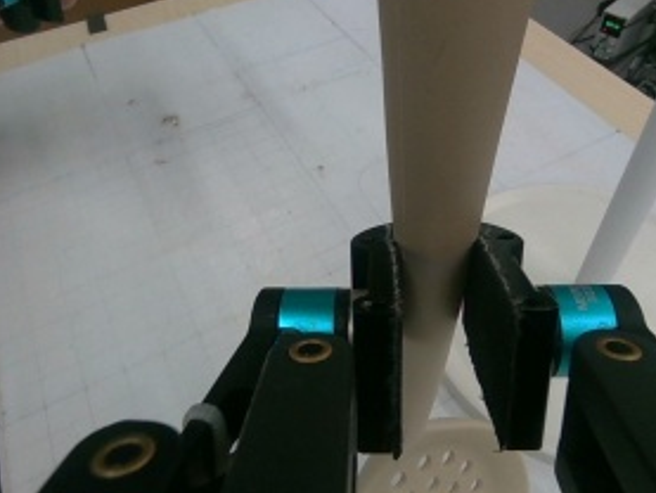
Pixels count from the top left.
Measured in 3D, the distance from point (x=235, y=202) to point (x=645, y=3) is 67 in.
In the depth comparison of point (x=221, y=254) and point (x=507, y=397), the closer one is point (x=507, y=397).
Point (x=13, y=335) has a depth from the camera of 14 in.
The distance from the camera to point (x=311, y=133) is 18 in.
Compared with point (x=235, y=202), point (x=645, y=3) is farther from the lens by 44 in.
The distance between the lens and point (x=280, y=17) is 23 in.
Straight-line distance, point (x=311, y=133) to point (x=507, y=397): 16 in.
